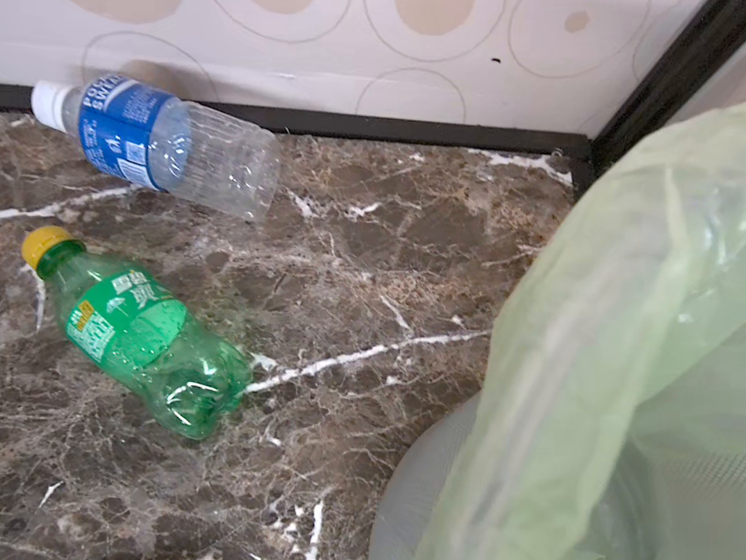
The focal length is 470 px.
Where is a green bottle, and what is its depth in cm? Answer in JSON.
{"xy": [126, 321], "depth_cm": 27.9}
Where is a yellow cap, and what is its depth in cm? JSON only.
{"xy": [43, 237], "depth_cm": 29.8}
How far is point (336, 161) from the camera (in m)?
0.397
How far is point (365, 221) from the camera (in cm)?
38.8
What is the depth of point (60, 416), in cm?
31.5
